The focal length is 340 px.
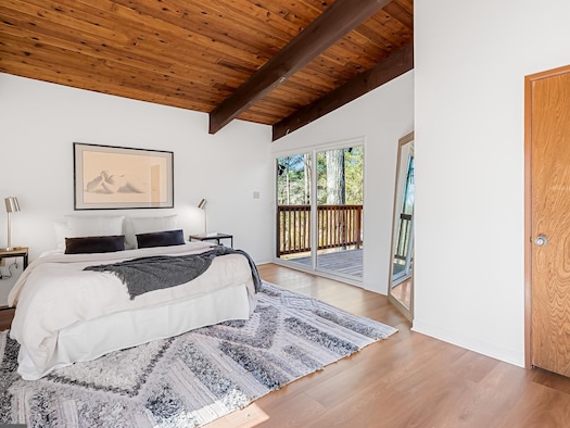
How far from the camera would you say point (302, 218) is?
5684 millimetres

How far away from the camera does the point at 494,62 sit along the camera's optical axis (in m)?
2.43

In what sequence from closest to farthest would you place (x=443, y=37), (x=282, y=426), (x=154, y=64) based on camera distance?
(x=282, y=426), (x=443, y=37), (x=154, y=64)

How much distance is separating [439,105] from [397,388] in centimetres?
218

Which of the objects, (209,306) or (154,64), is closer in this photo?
(209,306)

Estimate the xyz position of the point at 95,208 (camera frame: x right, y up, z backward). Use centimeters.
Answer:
(-238, 7, -436)

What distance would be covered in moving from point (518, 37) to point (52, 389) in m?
3.83

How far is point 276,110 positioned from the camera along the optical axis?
5409 millimetres

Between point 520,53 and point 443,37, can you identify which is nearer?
point 520,53

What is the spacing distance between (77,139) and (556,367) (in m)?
5.16

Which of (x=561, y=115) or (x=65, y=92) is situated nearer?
(x=561, y=115)

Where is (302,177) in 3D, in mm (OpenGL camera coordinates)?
(287, 591, -5503)

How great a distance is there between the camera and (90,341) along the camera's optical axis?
8.21ft

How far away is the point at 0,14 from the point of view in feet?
9.87

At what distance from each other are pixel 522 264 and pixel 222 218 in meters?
4.15

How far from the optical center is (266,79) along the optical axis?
3.99 m

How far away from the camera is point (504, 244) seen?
7.88 ft

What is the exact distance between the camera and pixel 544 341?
224 centimetres

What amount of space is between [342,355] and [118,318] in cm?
172

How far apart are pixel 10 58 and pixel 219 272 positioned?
3.07 metres

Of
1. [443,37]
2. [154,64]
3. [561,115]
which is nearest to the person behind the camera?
[561,115]

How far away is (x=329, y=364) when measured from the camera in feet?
7.84

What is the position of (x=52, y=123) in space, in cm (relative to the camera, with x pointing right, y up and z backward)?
(-270, 105, -406)
